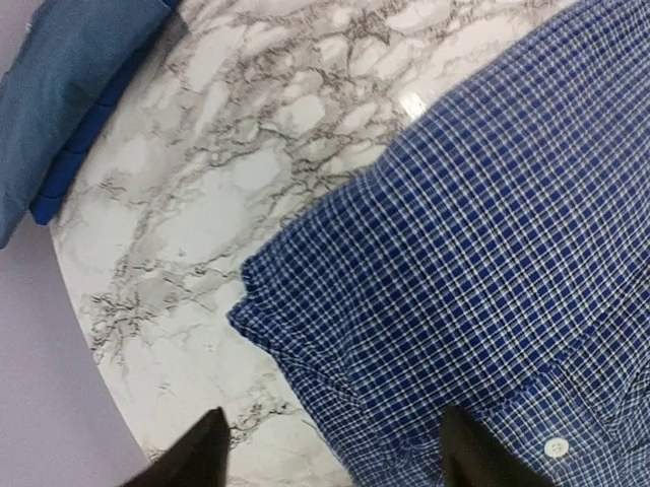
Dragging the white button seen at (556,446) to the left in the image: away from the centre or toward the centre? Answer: toward the centre
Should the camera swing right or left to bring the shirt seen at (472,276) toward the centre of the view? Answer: right
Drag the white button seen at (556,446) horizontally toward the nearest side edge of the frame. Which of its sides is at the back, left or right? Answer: left
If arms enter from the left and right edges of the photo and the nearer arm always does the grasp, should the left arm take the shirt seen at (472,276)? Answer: no
